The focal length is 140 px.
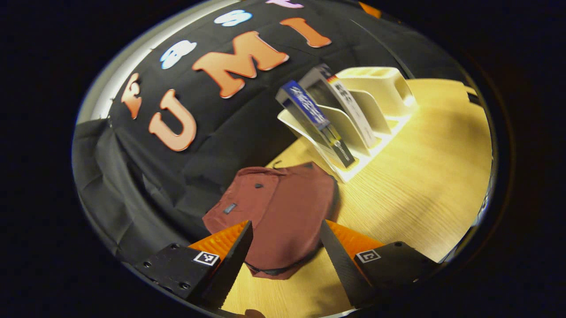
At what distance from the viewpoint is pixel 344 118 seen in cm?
24.0

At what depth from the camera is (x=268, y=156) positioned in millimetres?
713

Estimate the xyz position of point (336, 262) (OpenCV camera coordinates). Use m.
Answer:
(0.042, 0.087, 0.076)

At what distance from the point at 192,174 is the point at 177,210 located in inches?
10.24

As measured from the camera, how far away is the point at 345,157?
0.939ft

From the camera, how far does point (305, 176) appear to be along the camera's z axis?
0.998 feet

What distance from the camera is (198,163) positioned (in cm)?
63.4

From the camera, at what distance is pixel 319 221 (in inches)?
7.80

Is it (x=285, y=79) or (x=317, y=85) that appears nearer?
(x=317, y=85)

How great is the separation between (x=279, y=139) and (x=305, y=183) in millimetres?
434

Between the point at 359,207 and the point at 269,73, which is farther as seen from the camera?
the point at 269,73

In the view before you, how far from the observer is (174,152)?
58.0 centimetres

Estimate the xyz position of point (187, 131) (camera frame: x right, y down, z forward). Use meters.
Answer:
(-0.452, -0.165, 0.548)

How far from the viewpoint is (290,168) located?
1.208 ft

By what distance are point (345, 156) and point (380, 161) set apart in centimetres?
7.9

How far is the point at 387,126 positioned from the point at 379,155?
7.7 cm

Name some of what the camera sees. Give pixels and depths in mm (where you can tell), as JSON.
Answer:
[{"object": "white bookshelf", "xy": [376, 106], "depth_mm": 223}, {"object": "wooden table", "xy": [420, 176]}, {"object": "dark red schoolbag", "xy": [283, 211], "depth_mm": 267}]

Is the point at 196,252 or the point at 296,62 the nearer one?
the point at 196,252
